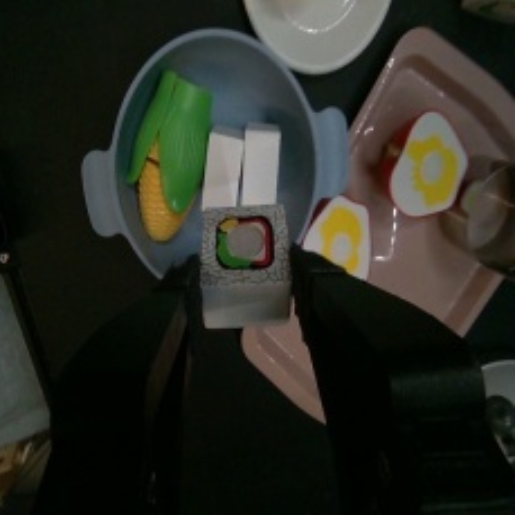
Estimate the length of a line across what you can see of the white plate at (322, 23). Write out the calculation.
Actual size ≈ 9.3 cm
Edge pixels: (246, 6), (387, 6)
Apparent size = 387 - 246 = 141 px
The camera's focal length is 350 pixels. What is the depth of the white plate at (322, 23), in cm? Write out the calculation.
Distance = focal length × actual size / apparent size = 350 × 9.3 / 141 = 23.1 cm
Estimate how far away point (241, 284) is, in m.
0.143
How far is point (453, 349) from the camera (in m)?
0.074
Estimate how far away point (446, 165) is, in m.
0.230
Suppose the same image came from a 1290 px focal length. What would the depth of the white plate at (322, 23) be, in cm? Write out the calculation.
Distance = focal length × actual size / apparent size = 1290 × 9.3 / 141 = 85.1 cm
